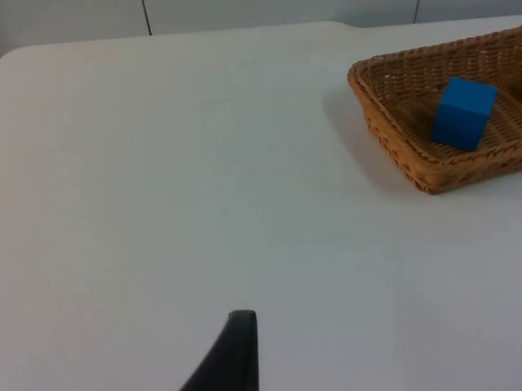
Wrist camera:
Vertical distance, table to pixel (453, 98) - 69 mm.
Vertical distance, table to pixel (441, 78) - 30 mm.
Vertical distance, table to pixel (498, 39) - 59 mm.
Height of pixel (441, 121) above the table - 47 mm.
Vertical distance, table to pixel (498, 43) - 55 mm.
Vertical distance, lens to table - 392 mm.
